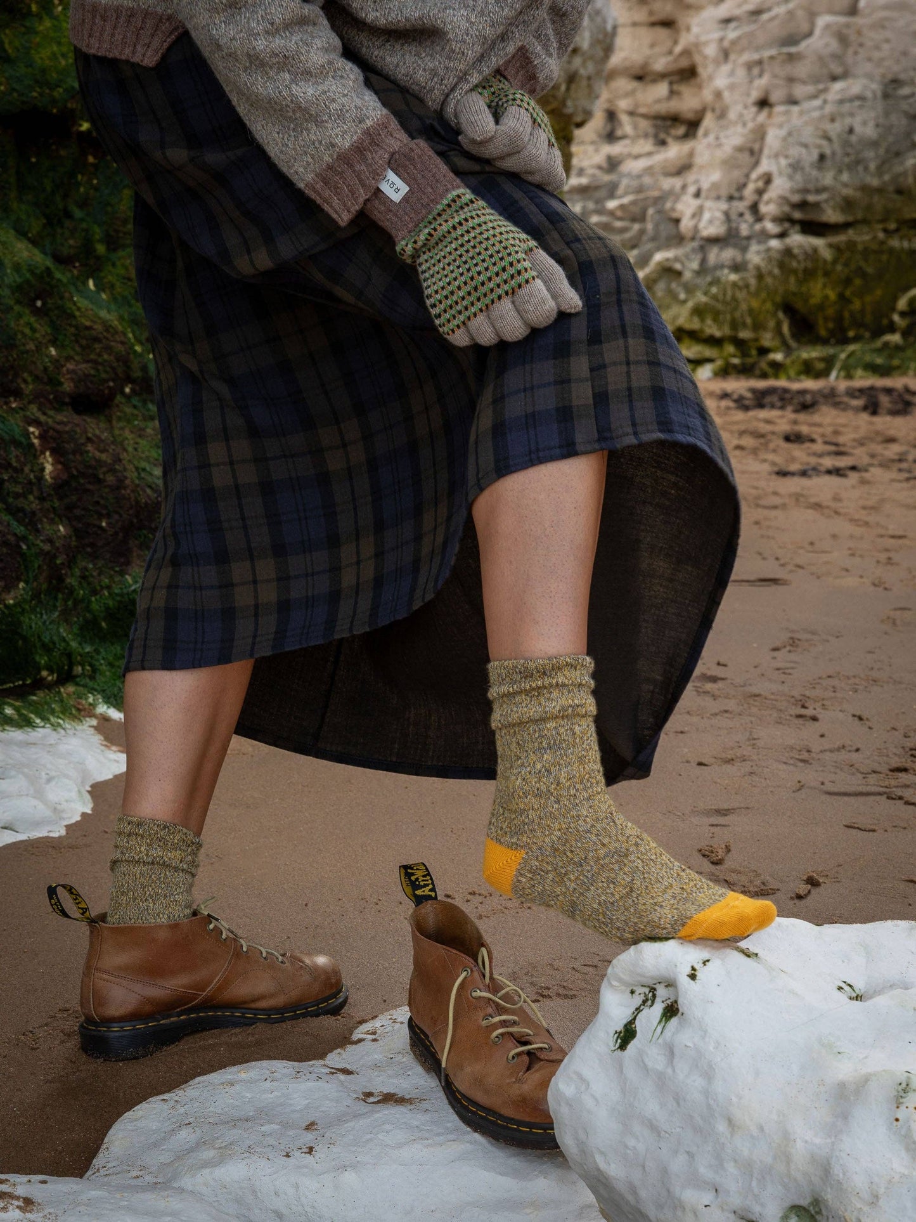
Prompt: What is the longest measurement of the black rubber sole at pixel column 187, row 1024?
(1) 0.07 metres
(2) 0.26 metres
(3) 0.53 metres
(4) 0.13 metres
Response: (2) 0.26 metres

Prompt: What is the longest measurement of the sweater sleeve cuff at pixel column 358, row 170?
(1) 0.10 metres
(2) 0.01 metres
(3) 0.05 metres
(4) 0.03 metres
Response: (1) 0.10 metres

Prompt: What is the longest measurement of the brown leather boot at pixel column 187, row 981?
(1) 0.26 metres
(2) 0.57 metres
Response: (1) 0.26 metres

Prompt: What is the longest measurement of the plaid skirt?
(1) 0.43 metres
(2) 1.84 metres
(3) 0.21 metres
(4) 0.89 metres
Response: (4) 0.89 metres

